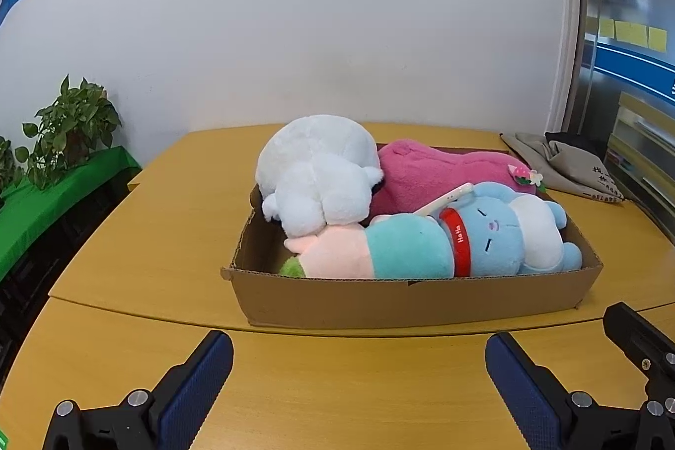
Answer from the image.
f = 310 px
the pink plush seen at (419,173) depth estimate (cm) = 42.9
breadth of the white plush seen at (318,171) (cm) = 15.6
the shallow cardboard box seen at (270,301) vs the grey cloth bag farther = grey cloth bag
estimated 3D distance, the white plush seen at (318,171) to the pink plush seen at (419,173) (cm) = 16.8
